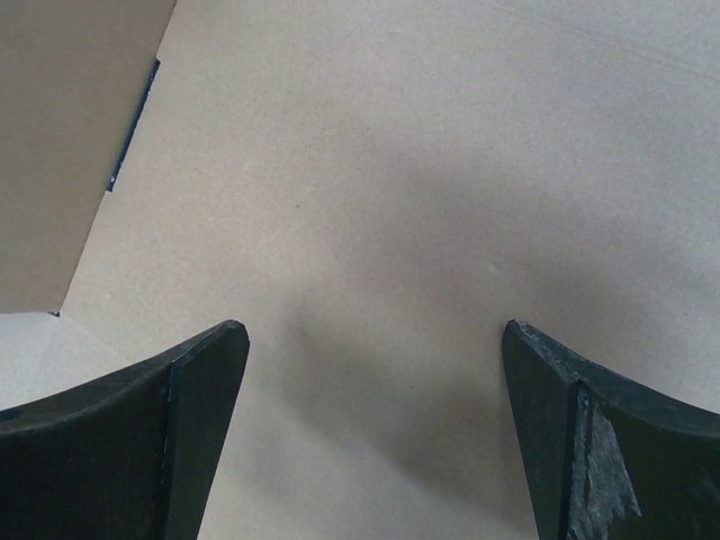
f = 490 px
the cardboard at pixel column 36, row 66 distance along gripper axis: 0.082 m
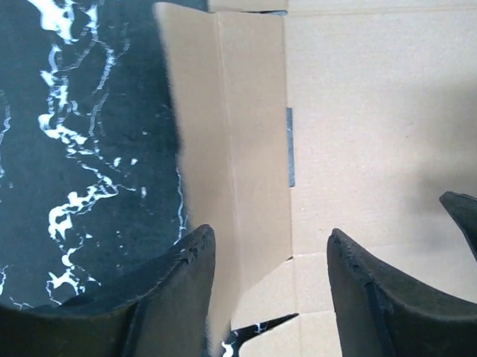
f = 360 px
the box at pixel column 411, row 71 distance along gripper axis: 0.148 m
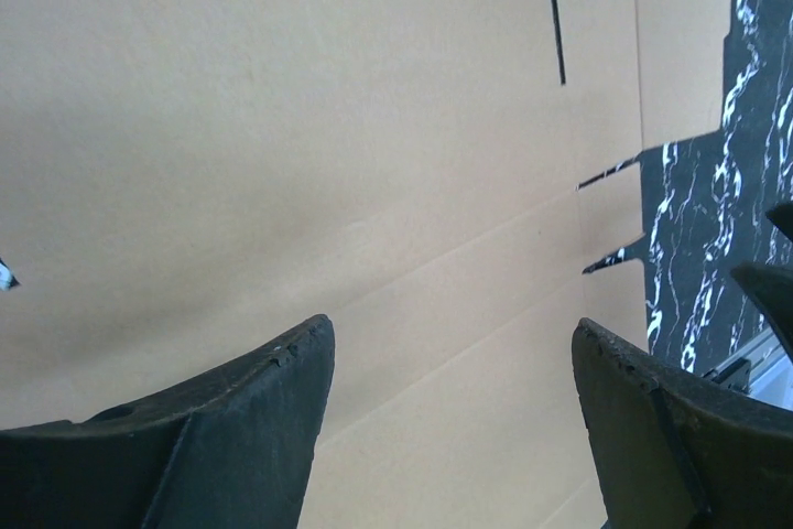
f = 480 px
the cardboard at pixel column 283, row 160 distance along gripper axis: 0.069 m
